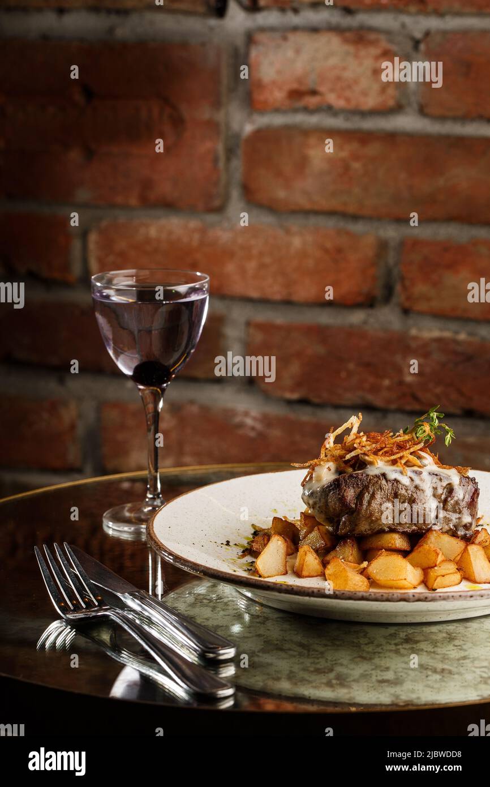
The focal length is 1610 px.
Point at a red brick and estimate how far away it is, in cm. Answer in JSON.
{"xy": [247, 256], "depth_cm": 147.1}
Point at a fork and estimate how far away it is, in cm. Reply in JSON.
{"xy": [94, 608], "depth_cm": 86.7}
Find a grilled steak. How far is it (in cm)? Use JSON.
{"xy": [395, 500], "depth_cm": 91.4}
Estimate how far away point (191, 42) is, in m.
1.45
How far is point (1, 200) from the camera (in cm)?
156.2
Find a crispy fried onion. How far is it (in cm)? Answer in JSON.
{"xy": [374, 450], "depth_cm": 95.5}
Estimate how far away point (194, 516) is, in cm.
95.7
